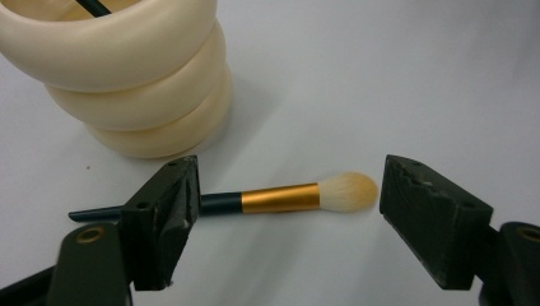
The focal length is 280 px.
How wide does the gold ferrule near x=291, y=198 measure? 0.013 m
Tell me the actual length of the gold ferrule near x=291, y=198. 0.045 m
